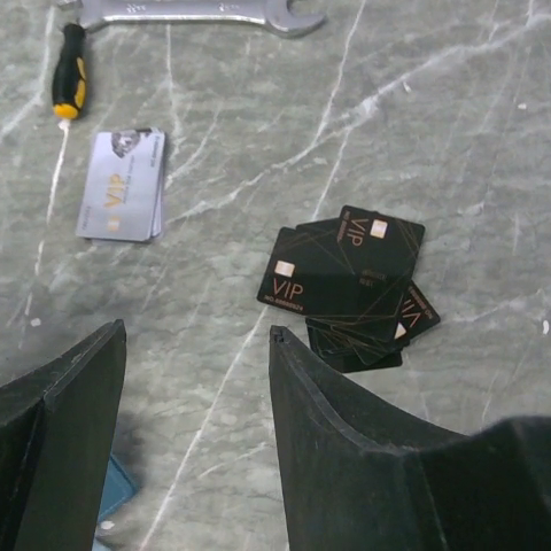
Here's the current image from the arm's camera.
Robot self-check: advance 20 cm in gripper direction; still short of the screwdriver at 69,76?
yep
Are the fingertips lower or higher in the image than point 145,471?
higher
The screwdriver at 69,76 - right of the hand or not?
nope
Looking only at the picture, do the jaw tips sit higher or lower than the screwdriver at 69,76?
lower
